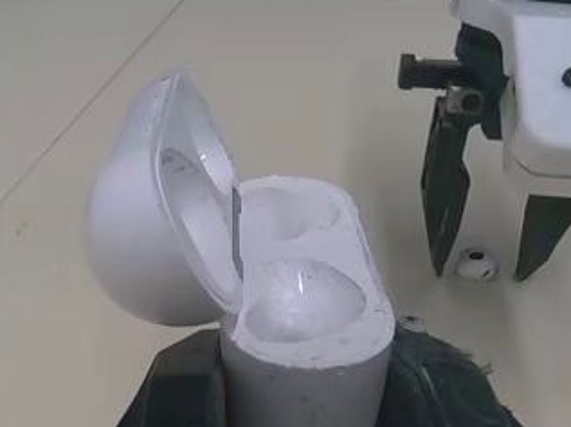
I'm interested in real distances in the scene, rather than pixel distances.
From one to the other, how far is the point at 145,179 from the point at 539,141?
129mm

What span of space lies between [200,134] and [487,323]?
0.215 metres

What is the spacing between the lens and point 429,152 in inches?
10.96

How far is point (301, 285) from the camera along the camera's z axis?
8.9 centimetres

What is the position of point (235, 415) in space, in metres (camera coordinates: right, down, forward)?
(-0.006, 0.024, 0.084)

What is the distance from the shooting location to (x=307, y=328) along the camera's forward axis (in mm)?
82

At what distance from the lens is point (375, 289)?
89mm

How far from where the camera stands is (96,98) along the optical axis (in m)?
0.497

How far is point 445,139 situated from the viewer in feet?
0.865

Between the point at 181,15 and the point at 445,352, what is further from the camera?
the point at 181,15

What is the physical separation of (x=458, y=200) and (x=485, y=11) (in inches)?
2.88

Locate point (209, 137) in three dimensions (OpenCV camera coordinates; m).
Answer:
(-0.012, -0.011, 0.111)

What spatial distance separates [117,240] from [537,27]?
0.523ft

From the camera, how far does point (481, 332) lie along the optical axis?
0.944 ft

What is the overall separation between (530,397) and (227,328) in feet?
0.686

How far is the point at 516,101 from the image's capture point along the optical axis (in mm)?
197

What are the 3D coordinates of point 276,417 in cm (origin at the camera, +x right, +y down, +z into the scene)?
(-0.1, 2.3, 8.0)

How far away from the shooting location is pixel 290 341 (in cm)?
8.1

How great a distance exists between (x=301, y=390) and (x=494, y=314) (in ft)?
0.776
